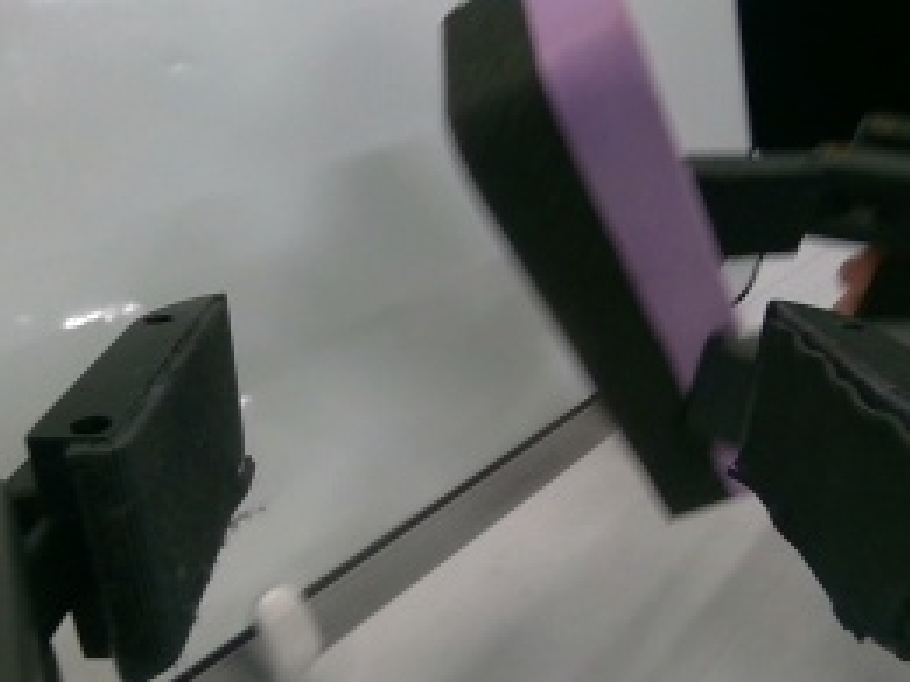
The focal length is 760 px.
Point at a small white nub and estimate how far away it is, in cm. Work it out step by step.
Location: (292, 638)
Opposite edges: (260, 640), (320, 640)
Size in pixels = 320 - 260 = 60 px
Real size ≈ 1.5 cm
Distance = focal length * real size / size in pixels = 760 * 1.5 / 60 = 19.0 cm
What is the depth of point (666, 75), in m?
0.281
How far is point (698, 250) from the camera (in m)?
0.125
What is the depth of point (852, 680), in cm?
25.4
